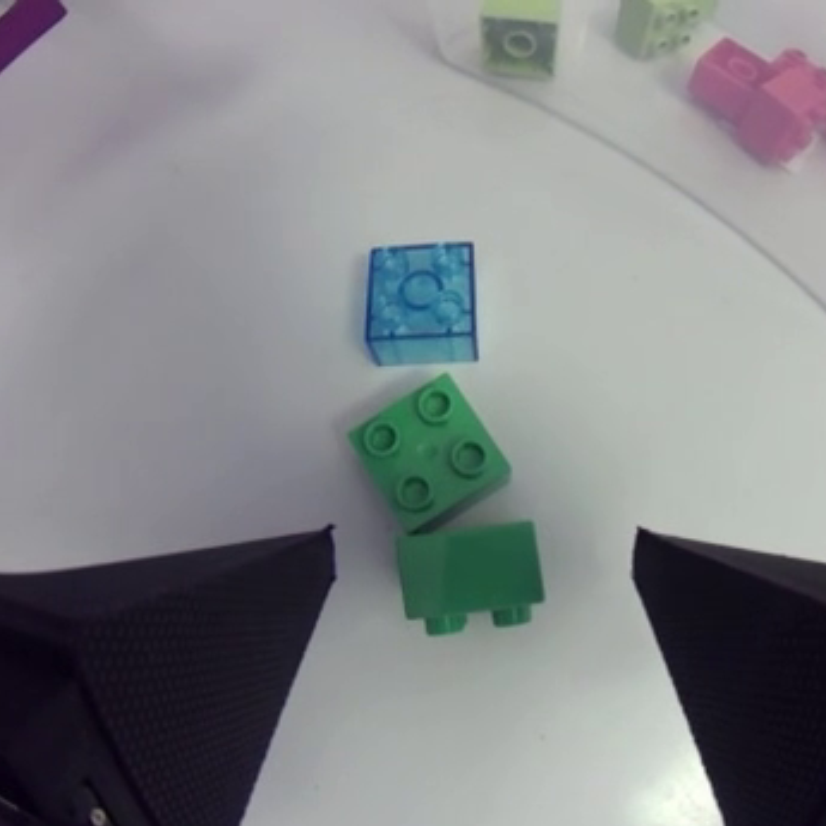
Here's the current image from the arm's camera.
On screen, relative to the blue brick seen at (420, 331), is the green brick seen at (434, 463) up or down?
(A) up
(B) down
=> B
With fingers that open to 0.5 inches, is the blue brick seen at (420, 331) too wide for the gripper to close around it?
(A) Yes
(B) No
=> A
